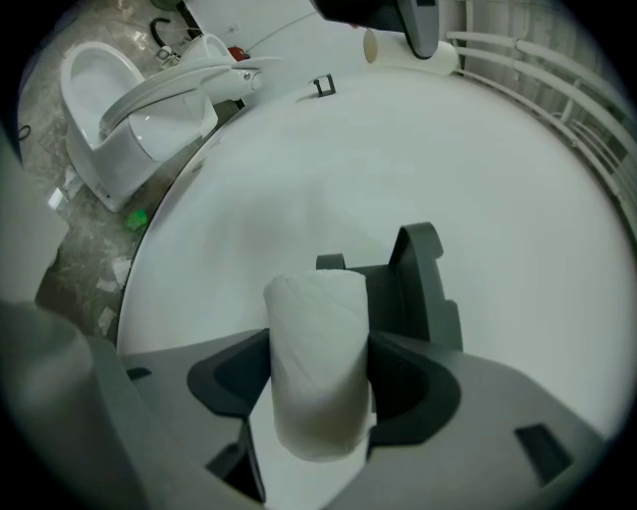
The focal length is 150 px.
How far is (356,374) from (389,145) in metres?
0.40

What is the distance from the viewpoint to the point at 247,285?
0.737ft

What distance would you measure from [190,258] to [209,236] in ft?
0.24

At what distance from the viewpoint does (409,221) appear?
196mm

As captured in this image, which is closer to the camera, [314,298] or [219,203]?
[314,298]

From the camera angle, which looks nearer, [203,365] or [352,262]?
[203,365]

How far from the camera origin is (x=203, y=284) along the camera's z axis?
25.3 cm

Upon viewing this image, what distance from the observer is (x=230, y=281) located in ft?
0.78

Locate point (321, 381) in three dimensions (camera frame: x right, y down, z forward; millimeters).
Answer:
(2, 68, 69)

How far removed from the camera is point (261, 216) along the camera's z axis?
10.92 inches

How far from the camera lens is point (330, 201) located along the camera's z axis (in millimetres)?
249

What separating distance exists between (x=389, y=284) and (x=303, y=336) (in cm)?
13.2

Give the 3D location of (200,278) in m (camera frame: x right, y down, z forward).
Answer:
(-0.235, 0.048, 0.260)

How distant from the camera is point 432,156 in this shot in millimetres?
235

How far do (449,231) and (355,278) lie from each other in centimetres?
18.6

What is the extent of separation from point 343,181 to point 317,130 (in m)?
0.27

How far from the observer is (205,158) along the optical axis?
0.55 meters

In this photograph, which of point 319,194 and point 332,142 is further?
point 332,142

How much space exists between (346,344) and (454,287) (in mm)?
160

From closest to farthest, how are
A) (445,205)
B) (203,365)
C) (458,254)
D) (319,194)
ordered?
1. (203,365)
2. (458,254)
3. (445,205)
4. (319,194)

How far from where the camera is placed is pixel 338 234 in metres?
0.22

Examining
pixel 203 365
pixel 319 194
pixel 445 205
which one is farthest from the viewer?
pixel 319 194

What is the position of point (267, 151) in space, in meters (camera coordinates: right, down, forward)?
(-0.148, -0.301, 0.387)
